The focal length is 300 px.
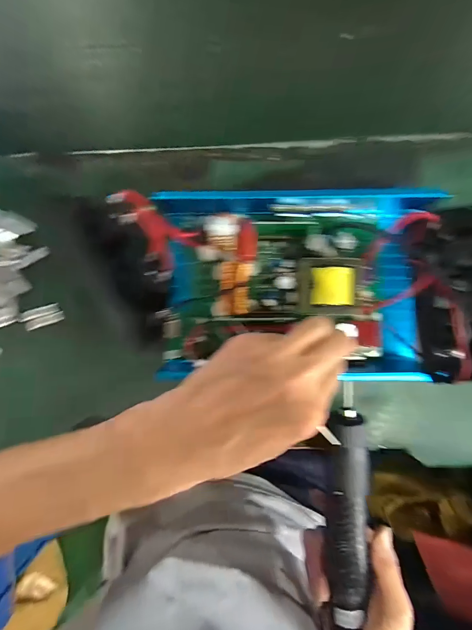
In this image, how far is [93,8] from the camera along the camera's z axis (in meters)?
1.05

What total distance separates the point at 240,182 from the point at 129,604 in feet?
1.20

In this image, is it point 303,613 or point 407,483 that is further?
point 407,483

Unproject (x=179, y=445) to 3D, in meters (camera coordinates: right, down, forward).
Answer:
(-0.032, 0.073, 0.169)

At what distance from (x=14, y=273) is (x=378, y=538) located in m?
0.40

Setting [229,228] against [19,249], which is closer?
[229,228]

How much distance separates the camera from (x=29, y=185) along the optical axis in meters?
0.28

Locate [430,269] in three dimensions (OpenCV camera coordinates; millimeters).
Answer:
(148, -35, 231)

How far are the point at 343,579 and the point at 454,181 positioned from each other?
0.35m

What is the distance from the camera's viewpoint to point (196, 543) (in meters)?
0.33

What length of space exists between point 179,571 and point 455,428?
1.411 feet

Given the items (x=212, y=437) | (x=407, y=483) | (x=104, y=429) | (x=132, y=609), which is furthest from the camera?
(x=407, y=483)

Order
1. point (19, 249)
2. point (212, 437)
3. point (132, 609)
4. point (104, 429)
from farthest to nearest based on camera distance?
1. point (19, 249)
2. point (132, 609)
3. point (104, 429)
4. point (212, 437)

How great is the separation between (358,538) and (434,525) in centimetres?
81.8

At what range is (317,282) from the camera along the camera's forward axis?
0.771 feet

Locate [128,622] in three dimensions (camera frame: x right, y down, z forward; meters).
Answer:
(-0.080, 0.229, 0.226)

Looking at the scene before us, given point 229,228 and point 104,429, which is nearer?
point 104,429

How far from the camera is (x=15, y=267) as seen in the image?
0.936 feet

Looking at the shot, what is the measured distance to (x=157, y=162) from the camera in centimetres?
27.4

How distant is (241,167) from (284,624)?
16.95 inches

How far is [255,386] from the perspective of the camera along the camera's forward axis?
0.17 meters

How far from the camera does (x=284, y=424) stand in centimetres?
16.4

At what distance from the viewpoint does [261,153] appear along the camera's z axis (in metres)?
0.28
